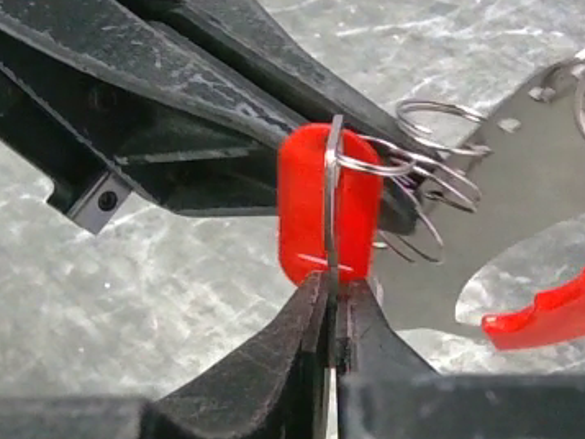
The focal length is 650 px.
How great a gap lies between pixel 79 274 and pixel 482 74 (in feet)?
1.031

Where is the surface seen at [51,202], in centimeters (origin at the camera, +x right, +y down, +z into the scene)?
(-6.8, -0.5, 19.1)

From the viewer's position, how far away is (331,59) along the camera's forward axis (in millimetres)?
488

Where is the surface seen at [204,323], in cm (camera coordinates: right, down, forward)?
(-5.5, 6.6, 41.8)

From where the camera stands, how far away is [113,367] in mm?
421

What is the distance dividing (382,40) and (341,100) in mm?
366

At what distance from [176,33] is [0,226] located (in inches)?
15.82

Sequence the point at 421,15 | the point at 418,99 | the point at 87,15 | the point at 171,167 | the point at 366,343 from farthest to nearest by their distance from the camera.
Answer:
the point at 421,15 > the point at 418,99 > the point at 171,167 > the point at 87,15 > the point at 366,343

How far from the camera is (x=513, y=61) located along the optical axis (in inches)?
17.58

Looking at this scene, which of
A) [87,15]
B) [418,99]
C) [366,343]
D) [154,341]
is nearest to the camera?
[366,343]

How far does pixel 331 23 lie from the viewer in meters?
0.505

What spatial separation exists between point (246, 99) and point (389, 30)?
0.378 meters

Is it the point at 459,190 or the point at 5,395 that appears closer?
the point at 459,190

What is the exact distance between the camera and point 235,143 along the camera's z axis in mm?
152

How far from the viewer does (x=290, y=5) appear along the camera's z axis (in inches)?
20.62

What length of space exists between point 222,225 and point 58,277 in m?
0.119

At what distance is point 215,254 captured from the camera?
1.436ft

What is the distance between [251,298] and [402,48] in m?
0.217

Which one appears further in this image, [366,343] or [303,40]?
[303,40]

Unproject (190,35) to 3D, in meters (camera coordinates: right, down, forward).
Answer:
(-0.022, -0.041, 0.144)

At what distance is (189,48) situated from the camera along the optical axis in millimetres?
141

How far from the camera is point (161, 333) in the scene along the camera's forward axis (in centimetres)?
42.3

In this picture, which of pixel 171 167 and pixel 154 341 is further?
pixel 154 341
